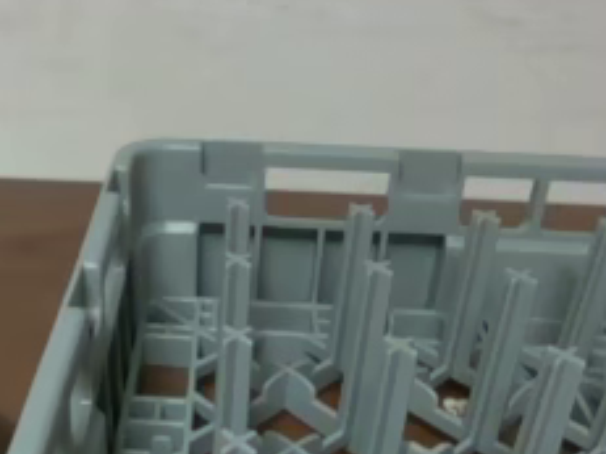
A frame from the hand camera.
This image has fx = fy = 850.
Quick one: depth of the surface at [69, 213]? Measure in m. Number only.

0.559

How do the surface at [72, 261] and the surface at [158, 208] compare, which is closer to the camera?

surface at [158, 208]

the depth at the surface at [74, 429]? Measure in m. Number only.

0.252

